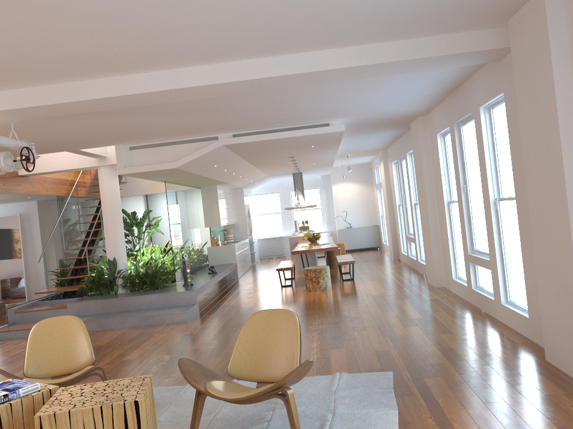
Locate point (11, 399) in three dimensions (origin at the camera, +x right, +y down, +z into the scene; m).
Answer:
(-1.59, 1.07, 3.08)

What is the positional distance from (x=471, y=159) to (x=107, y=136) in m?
4.70

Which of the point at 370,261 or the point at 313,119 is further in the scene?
the point at 370,261

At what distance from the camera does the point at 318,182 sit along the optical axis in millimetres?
17654

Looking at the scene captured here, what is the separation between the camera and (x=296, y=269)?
12.9 m

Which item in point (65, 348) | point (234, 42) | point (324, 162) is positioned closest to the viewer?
point (234, 42)

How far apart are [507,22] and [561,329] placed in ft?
8.19

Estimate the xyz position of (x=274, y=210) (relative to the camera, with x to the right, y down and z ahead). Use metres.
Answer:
(-0.41, -0.12, 17.90)

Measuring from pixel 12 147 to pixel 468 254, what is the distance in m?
5.41

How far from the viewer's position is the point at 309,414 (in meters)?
3.72

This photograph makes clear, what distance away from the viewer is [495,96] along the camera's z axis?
17.1 feet

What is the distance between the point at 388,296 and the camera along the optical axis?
8.13 meters

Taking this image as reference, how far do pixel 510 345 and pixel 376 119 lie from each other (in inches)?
167

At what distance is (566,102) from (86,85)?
3.88 m

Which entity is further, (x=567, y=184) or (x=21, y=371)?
(x=21, y=371)

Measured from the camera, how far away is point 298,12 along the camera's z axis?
367 centimetres

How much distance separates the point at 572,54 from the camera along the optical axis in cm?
365

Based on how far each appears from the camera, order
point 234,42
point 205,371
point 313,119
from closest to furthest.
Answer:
point 205,371 → point 234,42 → point 313,119

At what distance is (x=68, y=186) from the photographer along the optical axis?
36.0 feet

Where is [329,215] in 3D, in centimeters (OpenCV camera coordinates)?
(142, 2, 1757)

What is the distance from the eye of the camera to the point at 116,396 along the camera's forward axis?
2.96 metres

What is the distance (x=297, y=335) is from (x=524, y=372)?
6.13 ft

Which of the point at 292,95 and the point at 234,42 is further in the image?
the point at 292,95
